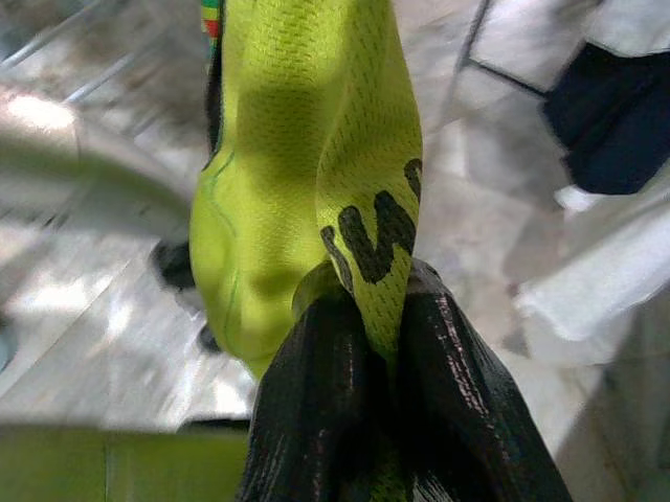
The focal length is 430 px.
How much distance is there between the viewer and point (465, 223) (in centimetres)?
83.2

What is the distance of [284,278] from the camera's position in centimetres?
11.7

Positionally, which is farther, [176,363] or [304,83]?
[176,363]

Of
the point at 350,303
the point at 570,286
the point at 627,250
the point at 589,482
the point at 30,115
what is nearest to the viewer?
the point at 350,303

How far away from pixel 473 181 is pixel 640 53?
556 mm

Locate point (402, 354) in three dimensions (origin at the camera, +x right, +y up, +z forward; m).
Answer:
(0.010, -0.016, 0.062)

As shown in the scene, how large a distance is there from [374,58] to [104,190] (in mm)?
296

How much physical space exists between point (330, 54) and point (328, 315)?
45 mm

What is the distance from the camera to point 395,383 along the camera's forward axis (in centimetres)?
6.3

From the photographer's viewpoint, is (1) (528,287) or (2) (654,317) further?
(2) (654,317)

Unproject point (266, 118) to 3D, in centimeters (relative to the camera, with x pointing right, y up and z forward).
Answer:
(-1.4, 2.8, 9.2)

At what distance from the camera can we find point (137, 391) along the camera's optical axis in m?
0.744

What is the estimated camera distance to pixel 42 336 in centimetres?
80.5

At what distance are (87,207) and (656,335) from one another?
95.1 centimetres

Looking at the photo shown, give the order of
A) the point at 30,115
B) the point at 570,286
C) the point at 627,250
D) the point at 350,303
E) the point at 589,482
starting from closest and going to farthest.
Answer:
the point at 350,303, the point at 30,115, the point at 627,250, the point at 570,286, the point at 589,482

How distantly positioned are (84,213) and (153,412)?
53.7cm

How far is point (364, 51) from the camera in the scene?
6.3cm

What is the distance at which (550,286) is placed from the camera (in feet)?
1.680

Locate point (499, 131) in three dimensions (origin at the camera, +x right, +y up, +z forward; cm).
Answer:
(35.5, 24.6, 90.0)

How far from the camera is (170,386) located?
74.2cm

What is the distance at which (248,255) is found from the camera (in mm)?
119

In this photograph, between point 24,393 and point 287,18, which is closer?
point 287,18

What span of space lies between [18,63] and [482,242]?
1.204 m
